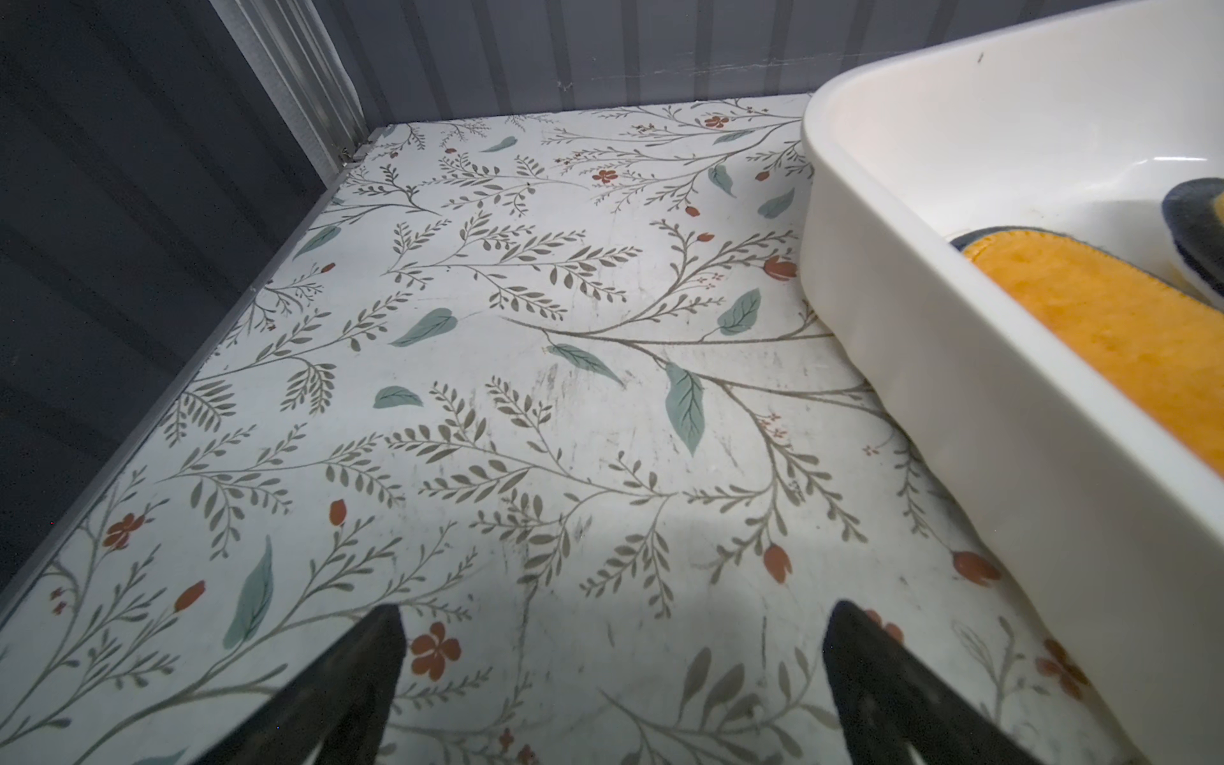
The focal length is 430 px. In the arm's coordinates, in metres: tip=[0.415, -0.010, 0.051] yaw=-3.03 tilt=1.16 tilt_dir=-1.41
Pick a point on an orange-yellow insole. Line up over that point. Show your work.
Orange-yellow insole: at (1115, 333)
Going straight down, the gripper lands at: (625, 655)
Gap right in the picture ≈ 0.149 m
Gap up in the picture ≈ 0.069 m
Picture right, in the arm's axes = (cos(yaw), sin(yaw)) = (cos(-3.03), sin(-3.03)) = (-0.994, -0.111)
Picture up, in the arm's axes = (-sin(yaw), cos(yaw)) = (0.111, -0.994)
Move = gap right · picture right + gap up · picture up = 0.149 · (-0.994, -0.111) + 0.069 · (0.111, -0.994) = (-0.140, -0.085) m
Goal = tip + move = (0.415, -0.010) + (-0.140, -0.085) = (0.275, -0.095) m
Distance to move = √((-0.140)² + (-0.085)²) = 0.164 m
Lined up before the move (within 0.02 m)? 0.164 ≥ 0.02, so no
